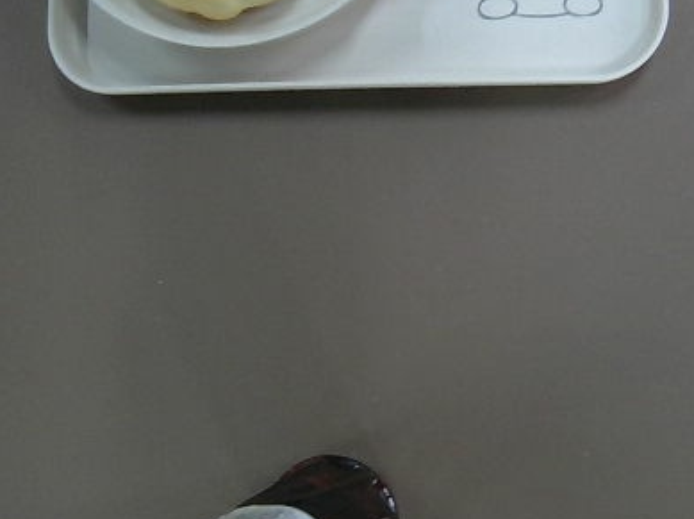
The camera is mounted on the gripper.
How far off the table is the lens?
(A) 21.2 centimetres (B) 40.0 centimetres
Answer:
(B)
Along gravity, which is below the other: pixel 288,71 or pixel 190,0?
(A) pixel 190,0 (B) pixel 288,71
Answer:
(B)
